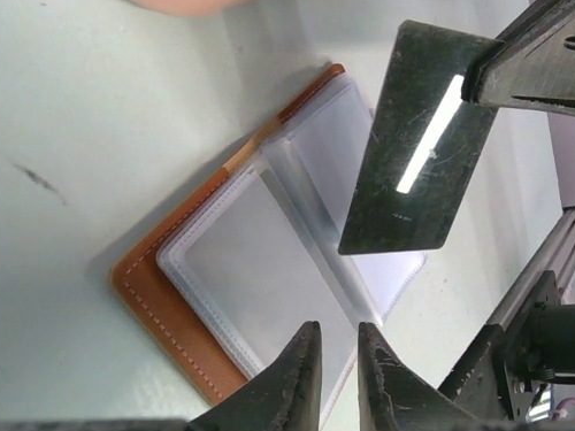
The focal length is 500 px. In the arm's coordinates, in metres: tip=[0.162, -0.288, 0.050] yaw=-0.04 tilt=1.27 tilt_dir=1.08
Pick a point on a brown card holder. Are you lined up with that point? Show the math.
Brown card holder: pixel (146, 291)
Where the gripper would land if it went straight down: (252, 337)
Gap right in the picture ≈ -0.038 m
Gap up in the picture ≈ 0.011 m
Picture right, in the arm's axes = (cos(yaw), sin(yaw)) = (cos(-0.04), sin(-0.04)) = (0.999, -0.040)
Picture up, in the arm's axes = (-sin(yaw), cos(yaw)) = (0.040, 0.999)
Move = gap right · picture right + gap up · picture up = -0.038 · (0.999, -0.040) + 0.011 · (0.040, 0.999) = (-0.038, 0.013) m
New position = tip + move = (0.162, -0.288) + (-0.038, 0.013) = (0.124, -0.275) m
Length of the move = √((-0.038)² + 0.013²) = 0.040 m
Lined up (within 0.02 m)? 0.040 ≥ 0.02, so no
